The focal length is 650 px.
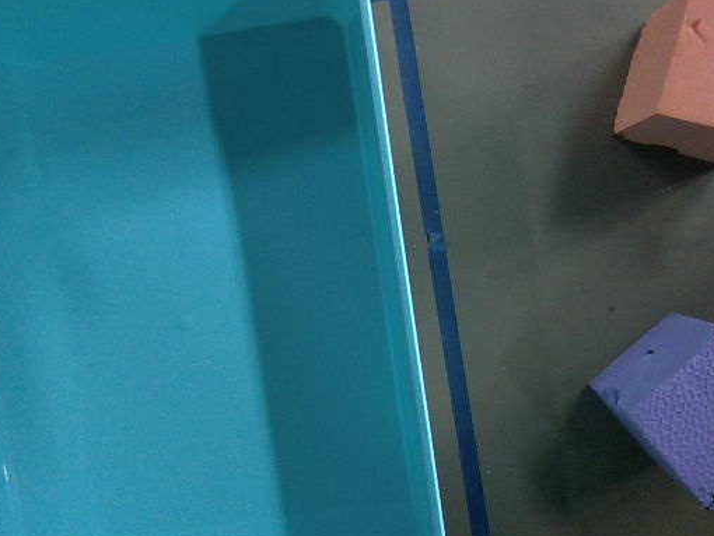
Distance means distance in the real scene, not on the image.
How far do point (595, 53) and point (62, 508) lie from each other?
0.384m

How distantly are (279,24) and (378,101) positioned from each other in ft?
0.413

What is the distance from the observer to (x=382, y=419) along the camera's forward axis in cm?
35.8

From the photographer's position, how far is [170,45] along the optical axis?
1.148 ft

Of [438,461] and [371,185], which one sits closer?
[371,185]

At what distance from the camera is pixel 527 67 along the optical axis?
0.347m

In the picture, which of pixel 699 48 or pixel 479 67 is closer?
pixel 699 48

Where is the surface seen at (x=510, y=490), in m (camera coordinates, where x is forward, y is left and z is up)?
(0.360, -0.085, -0.123)

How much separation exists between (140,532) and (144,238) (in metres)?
0.165

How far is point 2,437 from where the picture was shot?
0.362 meters

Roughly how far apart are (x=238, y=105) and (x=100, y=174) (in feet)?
0.277

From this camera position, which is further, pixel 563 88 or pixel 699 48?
pixel 563 88

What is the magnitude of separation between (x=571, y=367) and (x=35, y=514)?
0.310 metres

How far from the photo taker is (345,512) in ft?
1.186

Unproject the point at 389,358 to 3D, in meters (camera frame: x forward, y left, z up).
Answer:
(0.356, -0.018, -0.050)

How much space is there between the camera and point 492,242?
13.89 inches

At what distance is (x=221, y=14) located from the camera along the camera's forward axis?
0.328 metres

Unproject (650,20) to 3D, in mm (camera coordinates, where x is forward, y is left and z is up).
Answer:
(332, -150, 127)

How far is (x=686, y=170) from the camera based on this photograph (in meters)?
0.347

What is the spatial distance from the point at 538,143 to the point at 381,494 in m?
0.210

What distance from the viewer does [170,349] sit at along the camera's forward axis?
35.9 cm
